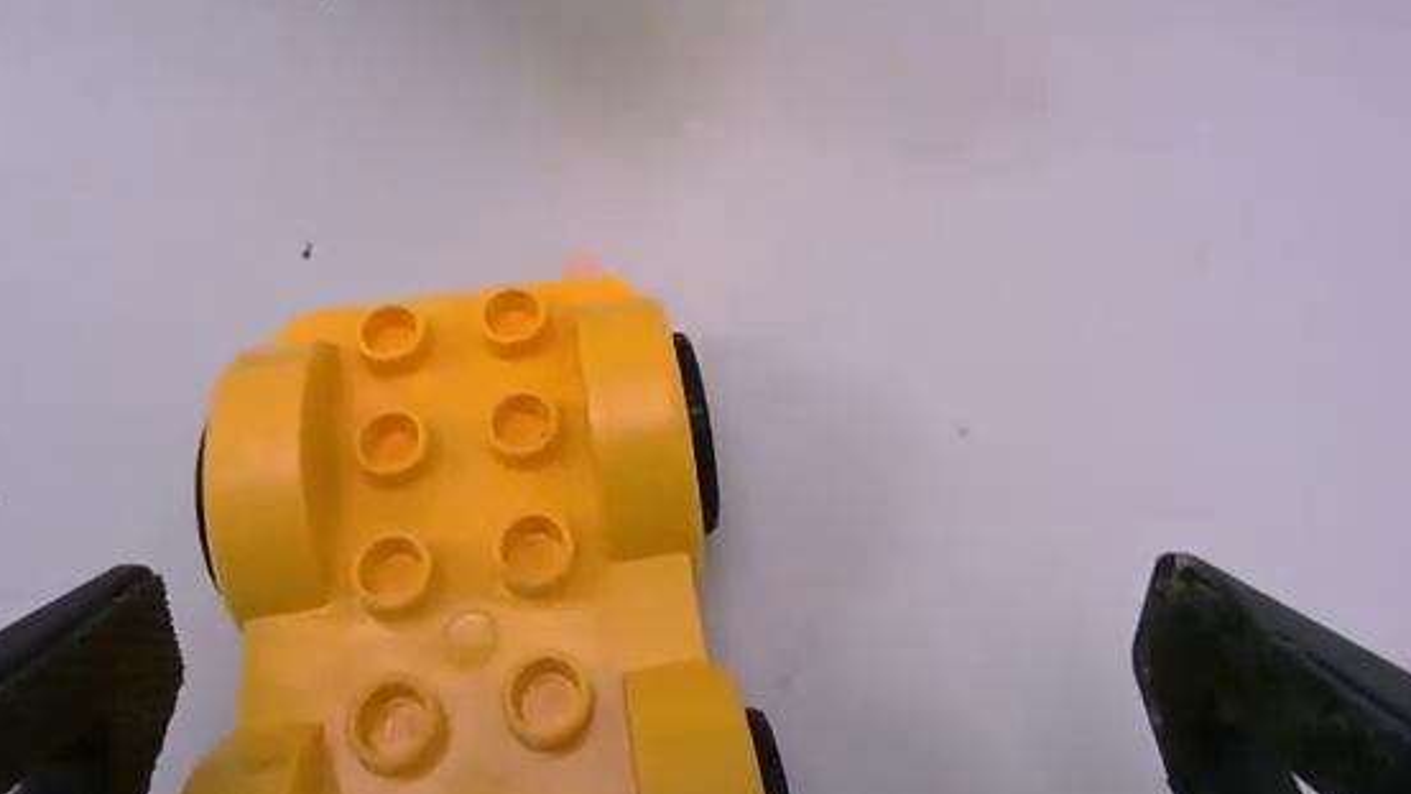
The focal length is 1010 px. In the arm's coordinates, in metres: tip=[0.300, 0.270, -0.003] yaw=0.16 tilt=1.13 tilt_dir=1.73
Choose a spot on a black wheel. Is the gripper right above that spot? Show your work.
Black wheel: at (679, 340)
Where the gripper would land: (655, 659)
Error right in the picture ≈ 0.004 m
Error up in the picture ≈ 0.040 m
Picture right, in the arm's axes = (cos(yaw), sin(yaw)) = (cos(0.16), sin(0.16)) = (0.987, 0.159)
Picture up, in the arm's axes = (-sin(yaw), cos(yaw)) = (-0.159, 0.987)
Move = error right × picture right + error up × picture up = 0.004 × (0.987, 0.159) + 0.040 × (-0.159, 0.987) = (-0.002, 0.040) m
Target = tip + move = (0.300, 0.270) + (-0.002, 0.040) = (0.298, 0.310) m
Distance to move = √((-0.002)² + 0.040²) = 0.040 m
Lined up (within 0.02 m)? 0.040 ≥ 0.02, so no
